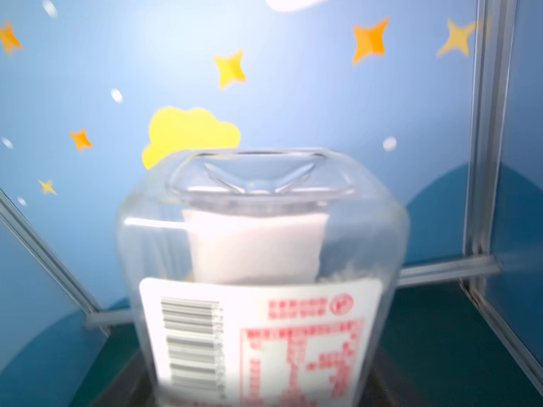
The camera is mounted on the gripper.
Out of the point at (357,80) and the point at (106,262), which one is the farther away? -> The point at (106,262)
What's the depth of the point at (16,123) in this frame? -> 49.1 cm
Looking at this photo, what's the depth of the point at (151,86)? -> 44.6 cm
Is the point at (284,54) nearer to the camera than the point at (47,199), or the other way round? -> The point at (284,54)
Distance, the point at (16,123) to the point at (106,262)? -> 42.3 cm
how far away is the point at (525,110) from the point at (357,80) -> 25.4 cm
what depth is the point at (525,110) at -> 40.0 cm
